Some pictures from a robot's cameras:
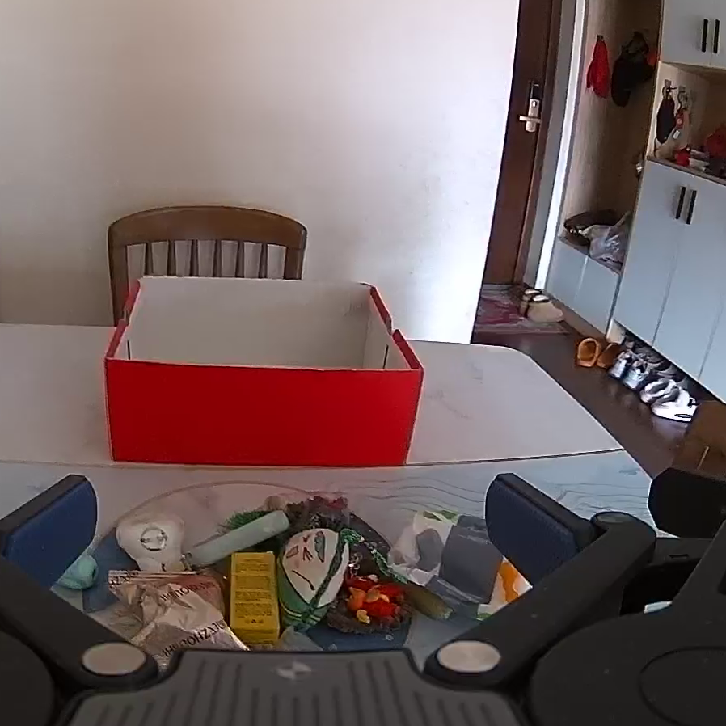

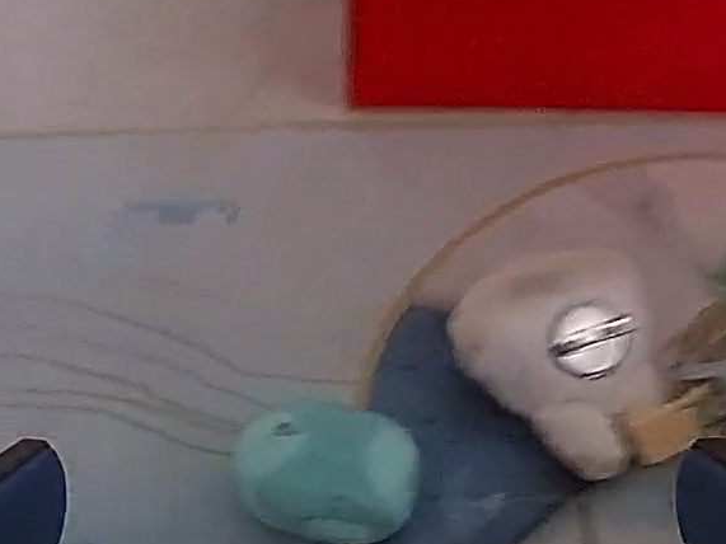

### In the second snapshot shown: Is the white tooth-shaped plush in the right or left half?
Right

